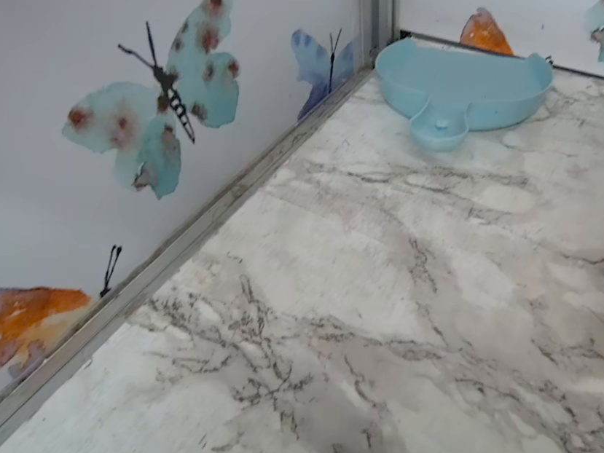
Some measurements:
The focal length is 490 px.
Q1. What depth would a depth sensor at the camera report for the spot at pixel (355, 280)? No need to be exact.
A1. 28 cm

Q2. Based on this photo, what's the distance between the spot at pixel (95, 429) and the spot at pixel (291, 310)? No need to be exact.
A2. 11 cm

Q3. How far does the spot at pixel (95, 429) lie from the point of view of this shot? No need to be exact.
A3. 24 cm

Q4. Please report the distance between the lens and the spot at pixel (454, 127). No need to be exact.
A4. 34 cm

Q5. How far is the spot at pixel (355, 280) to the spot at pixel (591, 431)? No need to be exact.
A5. 14 cm

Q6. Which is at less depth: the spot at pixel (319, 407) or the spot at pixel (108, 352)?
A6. The spot at pixel (319, 407)

